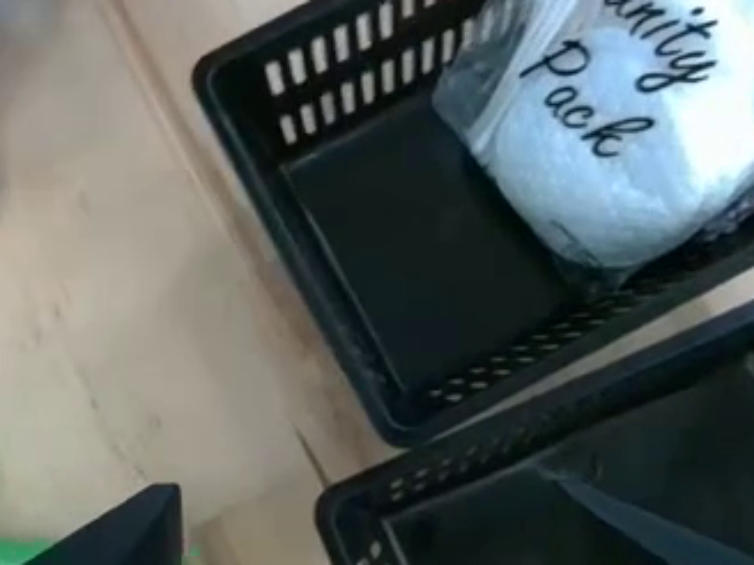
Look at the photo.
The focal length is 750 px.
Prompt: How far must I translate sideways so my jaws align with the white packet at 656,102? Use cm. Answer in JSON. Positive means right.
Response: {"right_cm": 7.2}

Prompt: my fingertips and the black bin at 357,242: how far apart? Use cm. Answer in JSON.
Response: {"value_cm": 14.4}

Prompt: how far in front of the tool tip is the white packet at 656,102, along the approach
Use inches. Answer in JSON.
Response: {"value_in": 3.7}

